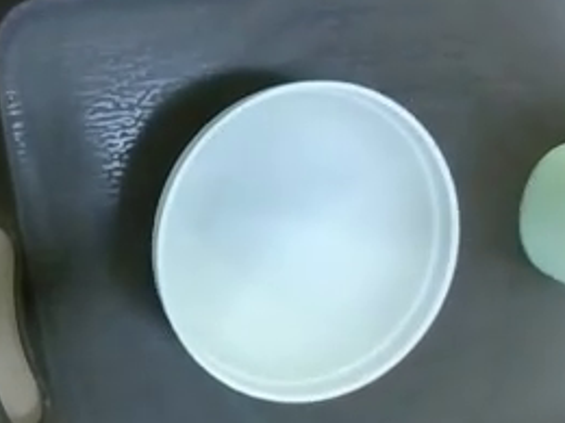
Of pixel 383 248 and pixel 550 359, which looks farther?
pixel 550 359

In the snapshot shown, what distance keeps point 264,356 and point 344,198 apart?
72 millimetres

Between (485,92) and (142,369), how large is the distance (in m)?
0.20

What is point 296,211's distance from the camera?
12.48 inches

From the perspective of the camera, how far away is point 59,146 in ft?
0.95

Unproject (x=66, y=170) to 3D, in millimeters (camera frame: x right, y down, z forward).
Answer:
(-81, -16, 291)

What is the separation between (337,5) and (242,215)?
9.6 cm

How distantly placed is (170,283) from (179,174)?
0.04 meters

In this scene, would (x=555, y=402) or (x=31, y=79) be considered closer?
(x=31, y=79)

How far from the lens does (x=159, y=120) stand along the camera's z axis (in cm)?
30.1

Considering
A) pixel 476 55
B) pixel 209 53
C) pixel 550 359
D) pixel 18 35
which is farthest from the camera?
pixel 550 359

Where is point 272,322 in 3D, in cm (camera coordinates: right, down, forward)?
(-0.3, 4.4, 31.2)

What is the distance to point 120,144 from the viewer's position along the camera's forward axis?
0.30 m

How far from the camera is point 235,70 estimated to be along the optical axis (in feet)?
1.01

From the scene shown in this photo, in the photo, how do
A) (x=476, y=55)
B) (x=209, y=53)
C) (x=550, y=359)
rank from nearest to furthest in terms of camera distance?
(x=209, y=53) → (x=476, y=55) → (x=550, y=359)

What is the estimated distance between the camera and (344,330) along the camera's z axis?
0.31 metres

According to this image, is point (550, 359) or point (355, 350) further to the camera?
point (550, 359)

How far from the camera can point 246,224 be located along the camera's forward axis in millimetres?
311

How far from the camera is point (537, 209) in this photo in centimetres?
35.7

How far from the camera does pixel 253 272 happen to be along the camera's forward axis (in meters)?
0.31

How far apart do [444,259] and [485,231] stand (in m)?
0.08

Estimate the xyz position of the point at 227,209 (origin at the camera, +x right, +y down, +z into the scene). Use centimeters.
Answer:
(-2.1, -0.1, 30.7)

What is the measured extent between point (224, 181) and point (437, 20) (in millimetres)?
121
